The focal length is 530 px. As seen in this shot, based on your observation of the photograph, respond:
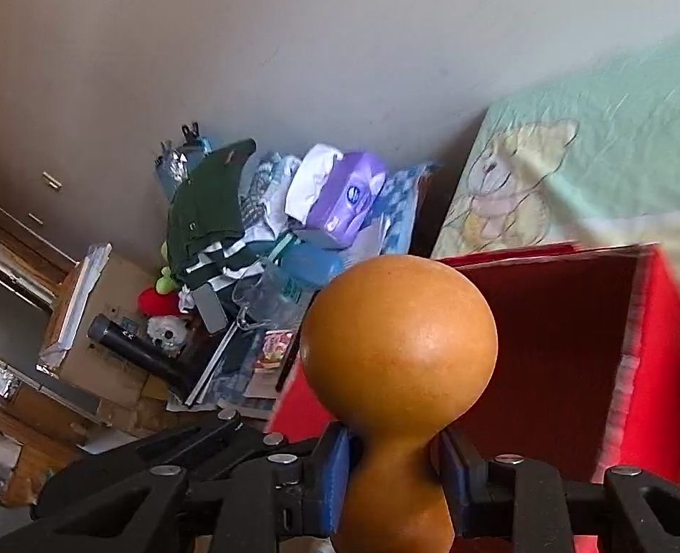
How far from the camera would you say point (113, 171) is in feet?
4.417

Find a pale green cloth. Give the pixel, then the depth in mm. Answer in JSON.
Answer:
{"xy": [650, 125], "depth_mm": 441}

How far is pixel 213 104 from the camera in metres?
0.974

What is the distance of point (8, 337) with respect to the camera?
2.929 m

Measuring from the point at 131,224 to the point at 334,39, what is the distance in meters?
1.081

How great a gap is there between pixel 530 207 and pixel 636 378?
0.328 meters

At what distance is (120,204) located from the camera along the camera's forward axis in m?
1.502

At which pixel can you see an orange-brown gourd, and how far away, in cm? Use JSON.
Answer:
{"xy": [399, 355], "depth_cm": 10.4}

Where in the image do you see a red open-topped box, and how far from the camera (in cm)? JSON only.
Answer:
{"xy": [549, 355], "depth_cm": 37.0}

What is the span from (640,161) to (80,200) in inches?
63.70

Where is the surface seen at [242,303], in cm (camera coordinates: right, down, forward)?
(-14.6, 4.0, 79.2)

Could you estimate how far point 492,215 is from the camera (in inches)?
21.36

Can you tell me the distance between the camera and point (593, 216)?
0.436 meters

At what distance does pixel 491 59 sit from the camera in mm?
668

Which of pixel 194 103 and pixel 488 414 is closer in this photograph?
pixel 488 414

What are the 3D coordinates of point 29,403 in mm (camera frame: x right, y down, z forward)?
(-1894, 728, 2768)

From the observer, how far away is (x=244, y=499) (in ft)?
0.252

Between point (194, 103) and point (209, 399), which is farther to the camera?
point (194, 103)

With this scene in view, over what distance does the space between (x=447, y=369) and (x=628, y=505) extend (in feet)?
0.152

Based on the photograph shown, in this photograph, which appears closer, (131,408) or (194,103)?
(194,103)
